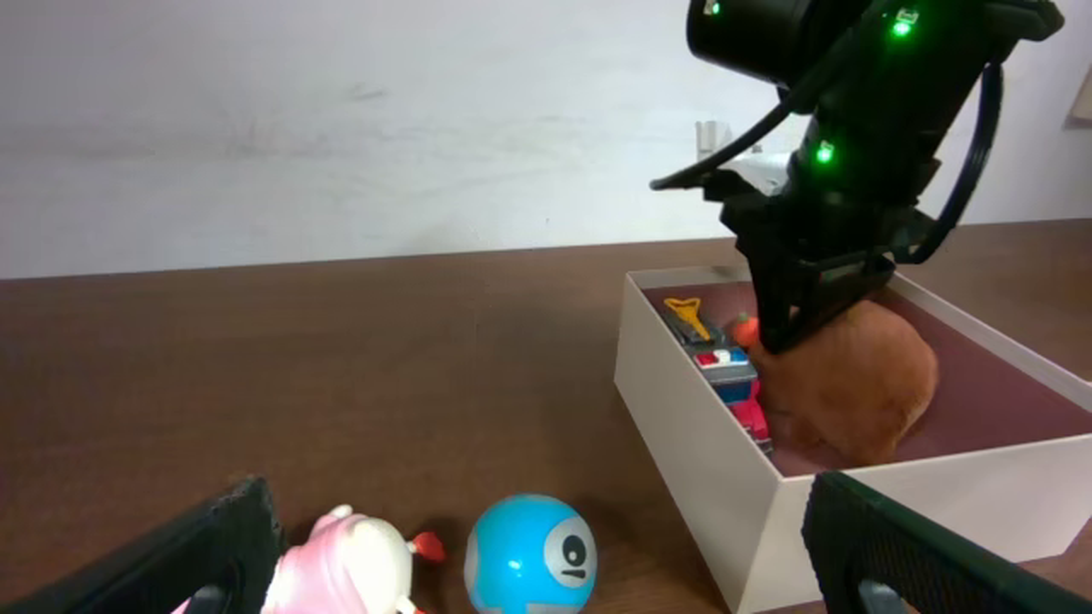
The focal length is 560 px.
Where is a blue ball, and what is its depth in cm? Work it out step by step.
Position in the image: (533, 560)
Edges: (466, 554), (596, 554)
Size in pixels = 596 - 466 = 130 px
Real size ≈ 5.5 cm
Depth = focal length × real size / size in pixels = 560 × 5.5 / 130 = 23.7 cm
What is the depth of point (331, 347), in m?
0.452
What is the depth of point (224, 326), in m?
0.473
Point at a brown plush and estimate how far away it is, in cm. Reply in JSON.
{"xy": [850, 384], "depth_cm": 32.6}
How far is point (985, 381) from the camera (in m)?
0.319
